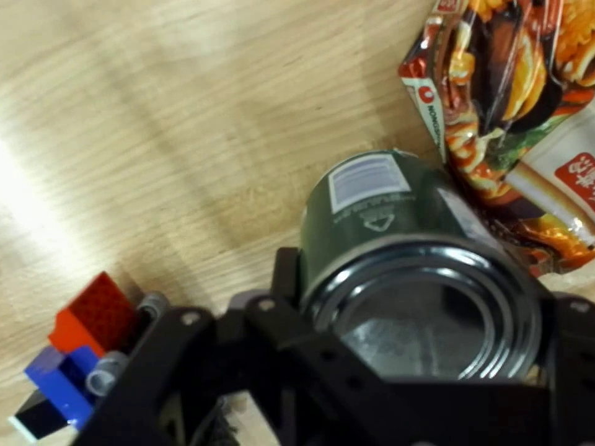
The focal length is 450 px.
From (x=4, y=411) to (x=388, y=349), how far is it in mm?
211

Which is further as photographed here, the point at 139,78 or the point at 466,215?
the point at 139,78

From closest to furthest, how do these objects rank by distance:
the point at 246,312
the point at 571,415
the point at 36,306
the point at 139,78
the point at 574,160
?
the point at 571,415 < the point at 246,312 < the point at 574,160 < the point at 139,78 < the point at 36,306

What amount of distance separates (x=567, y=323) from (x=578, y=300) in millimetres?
13

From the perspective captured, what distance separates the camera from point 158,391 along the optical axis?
8.8 cm

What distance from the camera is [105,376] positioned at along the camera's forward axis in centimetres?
16.7

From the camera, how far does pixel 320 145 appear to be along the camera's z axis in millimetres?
198

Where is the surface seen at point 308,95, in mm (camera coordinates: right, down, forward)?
(5, -54, 192)

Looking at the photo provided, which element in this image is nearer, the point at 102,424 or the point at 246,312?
the point at 102,424

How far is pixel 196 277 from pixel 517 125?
0.494 feet

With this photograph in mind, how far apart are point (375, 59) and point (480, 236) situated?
0.096 meters

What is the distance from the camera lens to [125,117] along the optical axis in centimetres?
19.3

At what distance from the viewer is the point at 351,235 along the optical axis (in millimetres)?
131

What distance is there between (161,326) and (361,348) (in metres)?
0.059

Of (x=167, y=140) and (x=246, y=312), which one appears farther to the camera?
(x=167, y=140)

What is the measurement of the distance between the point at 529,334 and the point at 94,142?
179mm

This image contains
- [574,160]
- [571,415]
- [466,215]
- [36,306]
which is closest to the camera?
[571,415]

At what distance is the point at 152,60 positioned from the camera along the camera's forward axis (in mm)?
186

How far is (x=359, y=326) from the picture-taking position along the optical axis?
0.131m

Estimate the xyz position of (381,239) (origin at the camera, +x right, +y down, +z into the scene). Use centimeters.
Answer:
(2.3, 0.5, 12.4)

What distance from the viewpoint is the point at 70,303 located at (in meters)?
0.173

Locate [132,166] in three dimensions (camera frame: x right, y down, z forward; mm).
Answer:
(-71, -24, 199)

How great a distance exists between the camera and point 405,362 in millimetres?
137
